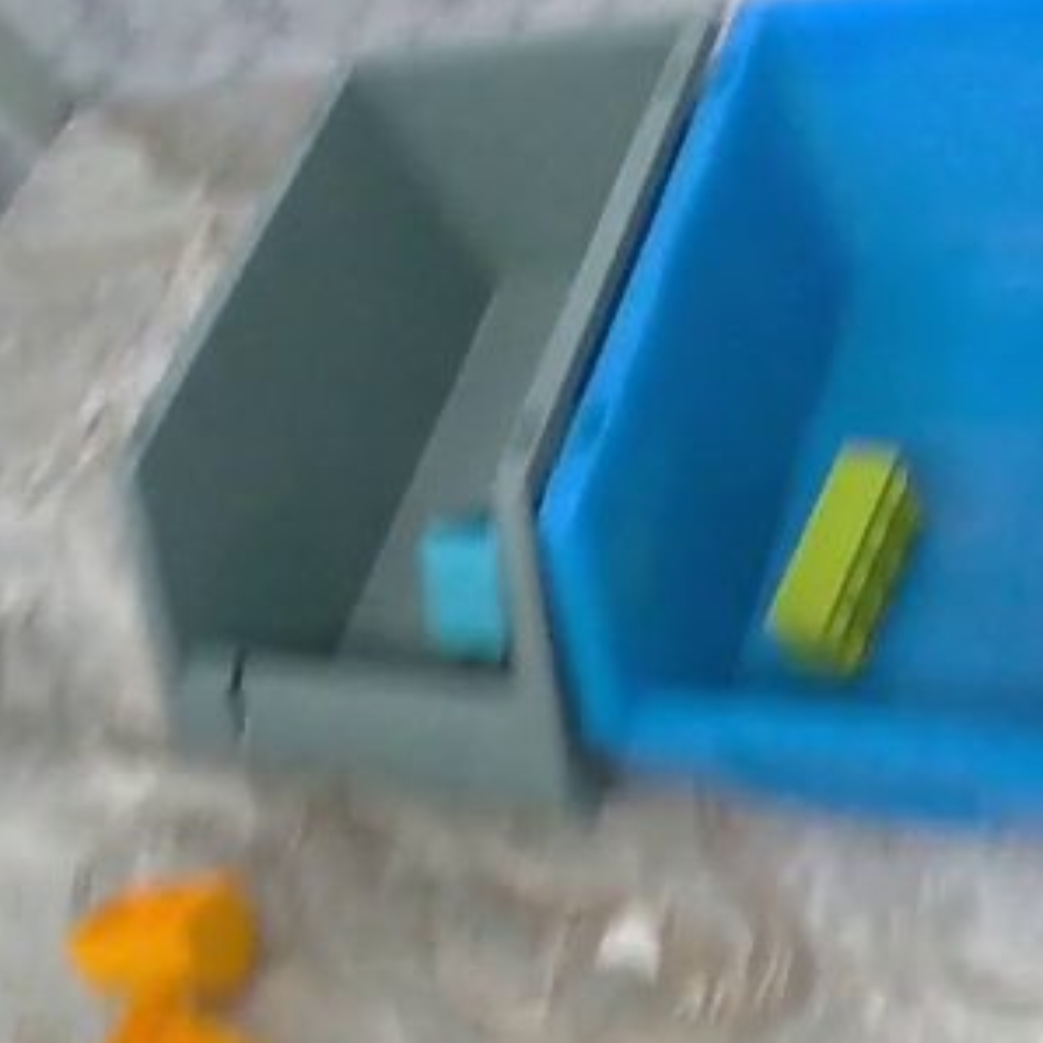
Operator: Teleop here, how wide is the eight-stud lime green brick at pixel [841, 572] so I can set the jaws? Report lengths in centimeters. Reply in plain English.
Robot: The width of the eight-stud lime green brick at pixel [841, 572] is 3.3 centimeters.
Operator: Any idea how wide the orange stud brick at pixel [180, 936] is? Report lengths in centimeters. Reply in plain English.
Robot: Side to side, the width of the orange stud brick at pixel [180, 936] is about 3.3 centimeters.
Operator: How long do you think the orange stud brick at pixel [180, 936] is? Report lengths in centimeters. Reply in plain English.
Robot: The object referred to as the orange stud brick at pixel [180, 936] is roughly 5.7 centimeters long.
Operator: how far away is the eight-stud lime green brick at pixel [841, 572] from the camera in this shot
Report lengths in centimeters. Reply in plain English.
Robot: The camera sees the eight-stud lime green brick at pixel [841, 572] at a depth of 40.6 centimeters.
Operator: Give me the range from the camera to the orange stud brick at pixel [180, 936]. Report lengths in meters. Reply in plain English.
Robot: Seen from the camera, the orange stud brick at pixel [180, 936] lies at a depth of 0.421 meters.
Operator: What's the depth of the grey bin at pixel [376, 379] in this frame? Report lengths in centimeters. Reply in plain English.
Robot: In camera coordinates, the grey bin at pixel [376, 379] has a depth of 51.0 centimeters.
